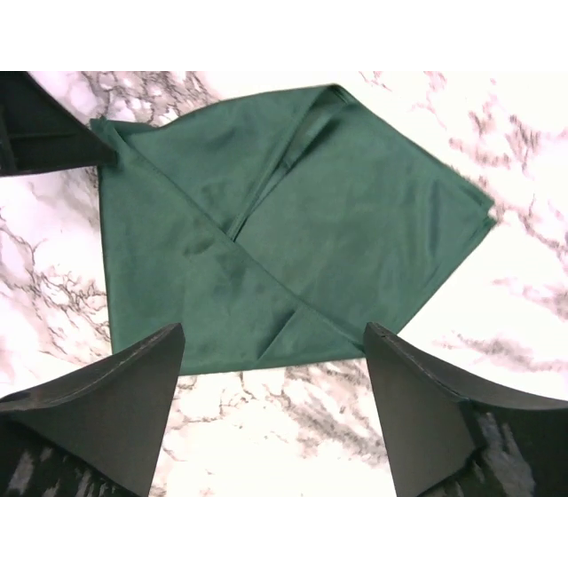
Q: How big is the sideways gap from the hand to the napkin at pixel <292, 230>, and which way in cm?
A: Right: 1.2 centimeters.
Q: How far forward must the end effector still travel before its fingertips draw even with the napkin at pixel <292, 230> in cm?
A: 15.1 centimeters.
